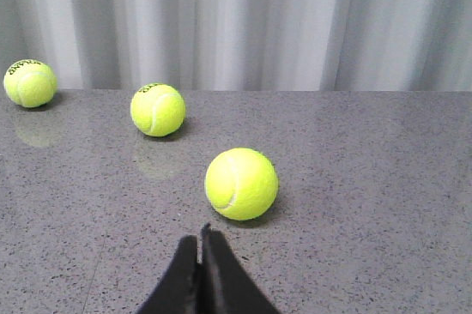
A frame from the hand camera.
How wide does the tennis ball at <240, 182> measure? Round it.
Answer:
0.07 m
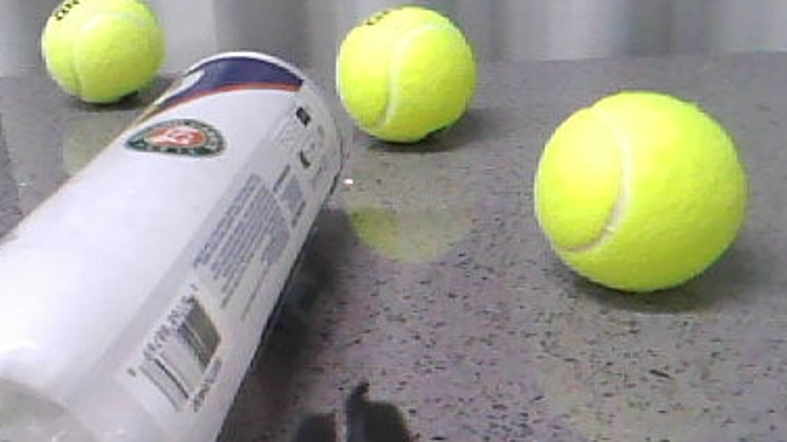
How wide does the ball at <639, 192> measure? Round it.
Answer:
0.07 m
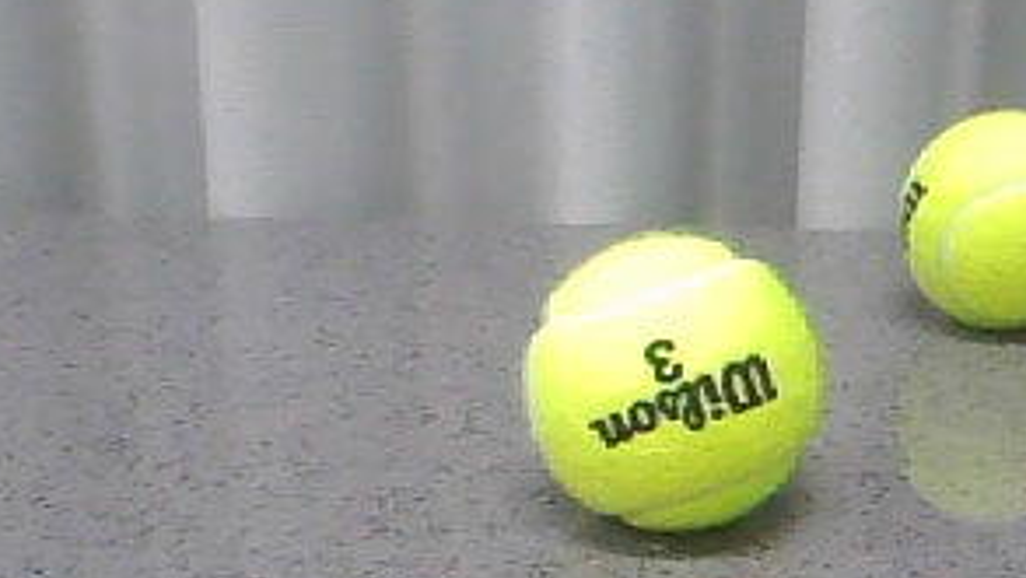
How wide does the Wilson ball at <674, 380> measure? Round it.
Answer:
0.07 m
